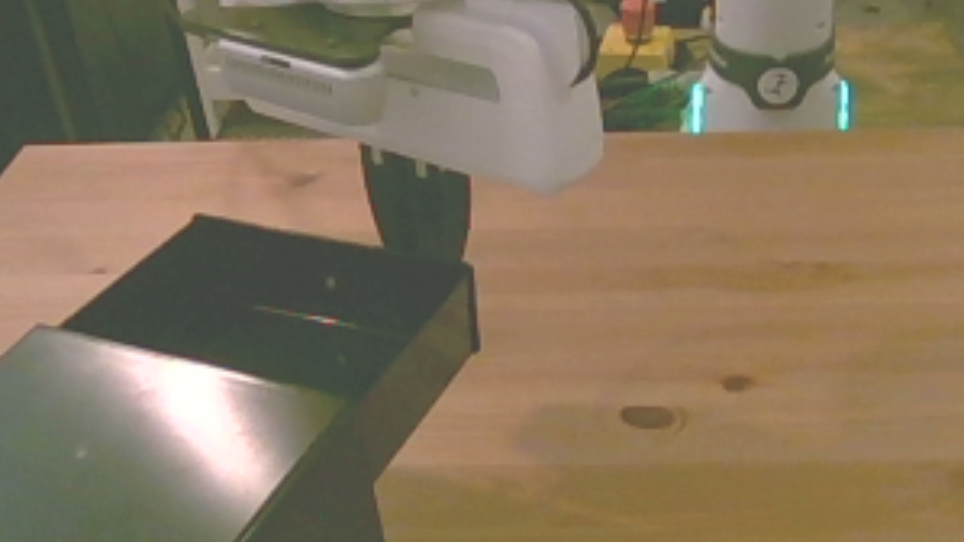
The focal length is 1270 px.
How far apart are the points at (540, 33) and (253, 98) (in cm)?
18.4
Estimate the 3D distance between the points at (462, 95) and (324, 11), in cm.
7.3
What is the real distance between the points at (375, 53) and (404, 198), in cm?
7.2
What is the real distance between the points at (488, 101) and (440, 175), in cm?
6.1
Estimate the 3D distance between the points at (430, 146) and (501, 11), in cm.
7.6
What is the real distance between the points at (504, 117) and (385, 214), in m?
0.111
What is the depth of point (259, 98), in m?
0.610
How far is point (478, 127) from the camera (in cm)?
52.9
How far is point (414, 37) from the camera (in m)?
0.530
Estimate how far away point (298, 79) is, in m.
0.587
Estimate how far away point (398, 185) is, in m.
0.590
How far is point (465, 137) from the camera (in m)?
0.536
